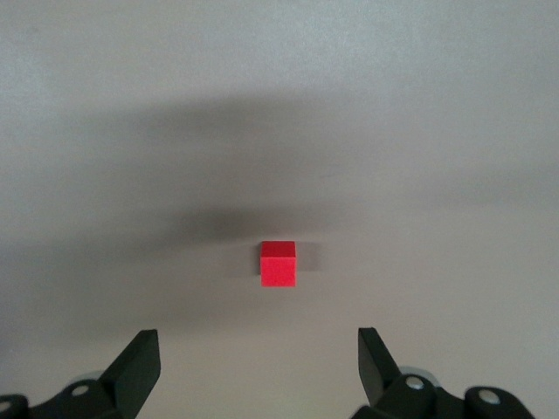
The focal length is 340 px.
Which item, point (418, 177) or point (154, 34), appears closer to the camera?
point (154, 34)

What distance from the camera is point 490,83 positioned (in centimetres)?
30.1

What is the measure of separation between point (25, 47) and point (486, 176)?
0.442 m

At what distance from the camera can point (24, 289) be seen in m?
0.385

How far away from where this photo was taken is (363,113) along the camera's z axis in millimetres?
312

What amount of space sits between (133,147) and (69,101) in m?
0.068

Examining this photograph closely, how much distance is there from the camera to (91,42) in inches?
11.39

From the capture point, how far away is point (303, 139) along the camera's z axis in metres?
0.321

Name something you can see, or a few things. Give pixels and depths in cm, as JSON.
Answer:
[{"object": "red cube", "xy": [278, 264], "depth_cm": 33.4}]

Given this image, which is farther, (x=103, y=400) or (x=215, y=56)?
(x=215, y=56)

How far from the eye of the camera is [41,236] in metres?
0.360

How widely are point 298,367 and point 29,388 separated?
0.356m

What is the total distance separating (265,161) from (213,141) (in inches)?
2.06

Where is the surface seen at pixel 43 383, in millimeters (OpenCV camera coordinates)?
(-313, 227, 440)

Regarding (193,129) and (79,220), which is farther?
(79,220)

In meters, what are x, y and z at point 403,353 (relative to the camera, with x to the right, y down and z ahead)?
(0.153, 0.178, 0.420)

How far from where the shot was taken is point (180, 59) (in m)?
0.295

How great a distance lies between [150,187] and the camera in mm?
339
